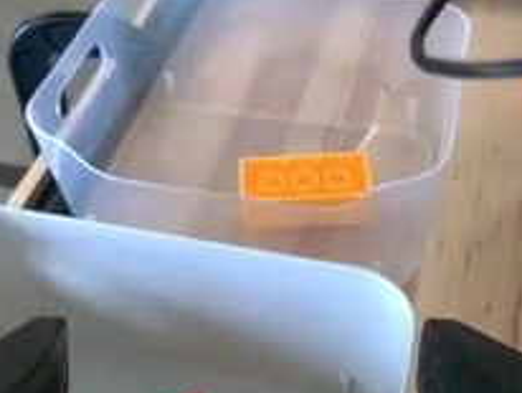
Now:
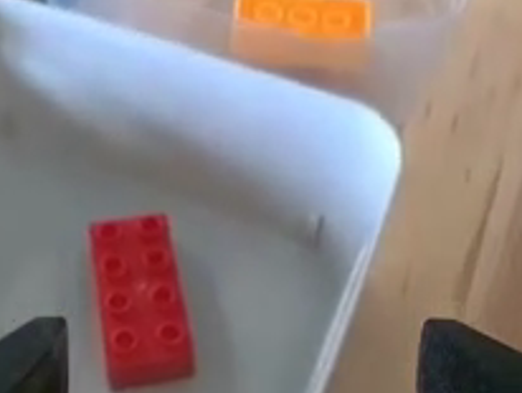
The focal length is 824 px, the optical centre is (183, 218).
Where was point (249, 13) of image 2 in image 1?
[254, 185]
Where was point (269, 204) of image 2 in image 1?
[299, 369]
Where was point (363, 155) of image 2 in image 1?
[378, 312]
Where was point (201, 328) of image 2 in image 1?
out of view
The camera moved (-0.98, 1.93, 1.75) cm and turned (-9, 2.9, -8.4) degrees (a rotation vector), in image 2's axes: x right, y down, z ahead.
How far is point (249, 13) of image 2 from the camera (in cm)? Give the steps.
Match in image 1: (254, 185)
Lens distortion: small
Without the rotation = (254, 185) rotated by (9, -2.9, 8.4) degrees = (227, 62)
Shift in y = 62 - 13 = 49 px
Pixels from centre = 62 - 218 = -156 px
Depth = (focal length × move down - pixels from centre × move ahead) / shift = (824 × 1.93 - (-156) × 1.75) / 49 = (1590.32 - (-273)) / 49 = 1863.32 / 49 = 38.0 cm
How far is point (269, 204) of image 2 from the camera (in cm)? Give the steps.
Match in image 1: (299, 369)
Lens distortion: small
Without the rotation = (299, 369) rotated by (9, -2.9, 8.4) degrees = (242, 250)
Shift in y = 250 - 204 = 46 px
Pixels from centre = 250 - 218 = 32 px
Depth = (focal length × move down - pixels from centre × move ahead) / shift = (824 × 1.93 - 32 × 1.75) / 46 = (1590.32 - 56) / 46 = 1534.32 / 46 = 33.4 cm
